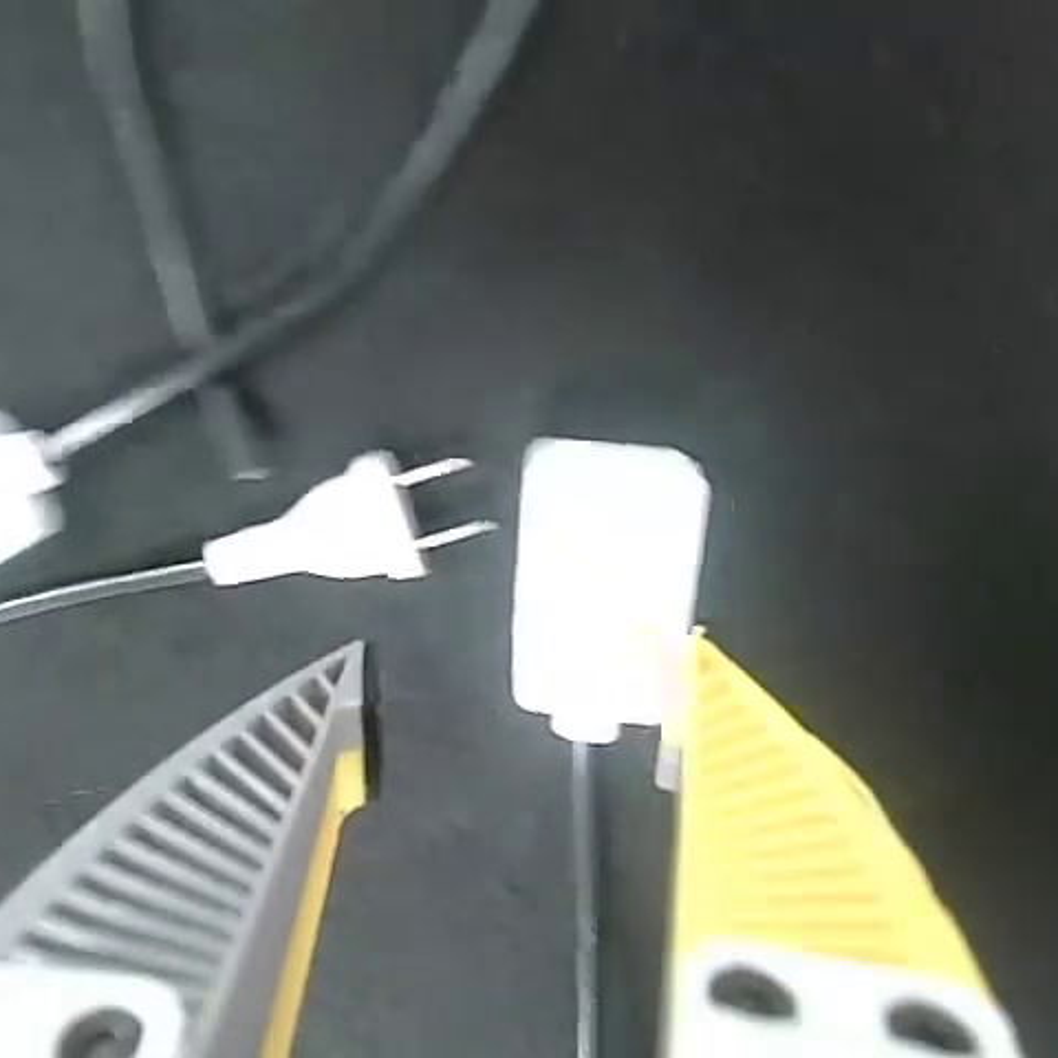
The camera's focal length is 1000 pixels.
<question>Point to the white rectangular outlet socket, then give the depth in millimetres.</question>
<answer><609, 578>, 174 mm</answer>
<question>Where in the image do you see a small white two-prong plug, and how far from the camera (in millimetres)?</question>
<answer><344, 532>, 186 mm</answer>
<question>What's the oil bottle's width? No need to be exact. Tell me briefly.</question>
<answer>The camera can't see the oil bottle from here.</answer>
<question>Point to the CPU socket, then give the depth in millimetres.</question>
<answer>I can't see the CPU socket here.</answer>
